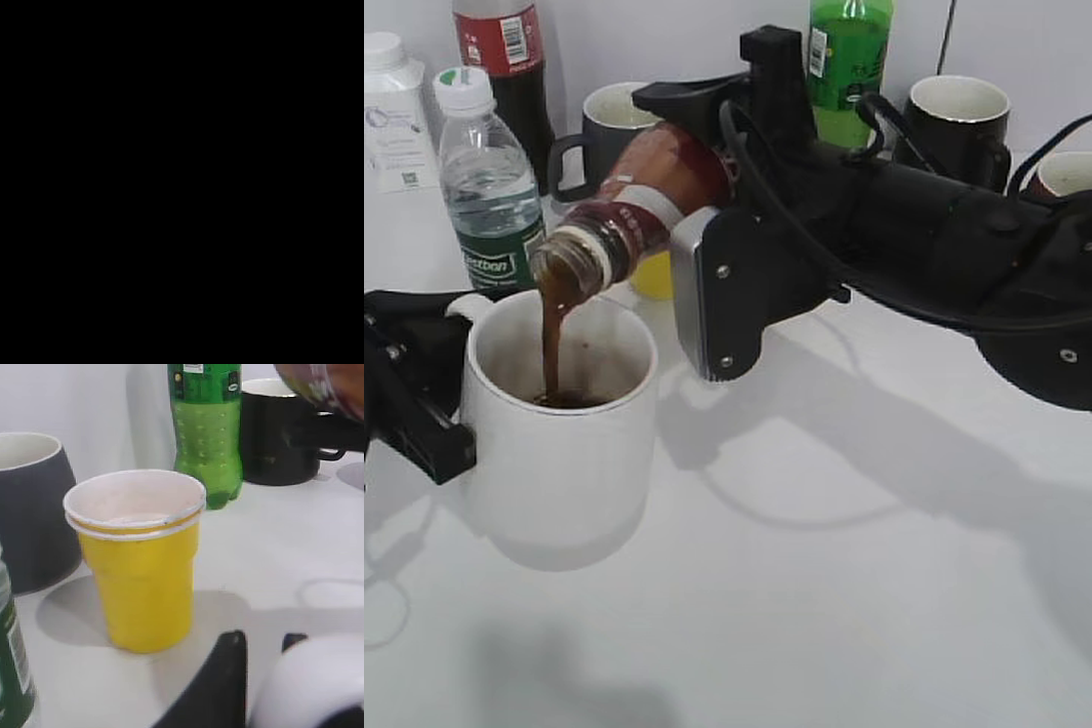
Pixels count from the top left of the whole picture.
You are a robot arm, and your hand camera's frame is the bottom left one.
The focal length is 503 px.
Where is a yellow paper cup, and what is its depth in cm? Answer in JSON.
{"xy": [139, 562], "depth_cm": 24.2}
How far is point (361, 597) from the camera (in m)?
0.324
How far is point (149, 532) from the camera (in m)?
0.235
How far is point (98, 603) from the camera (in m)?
0.315
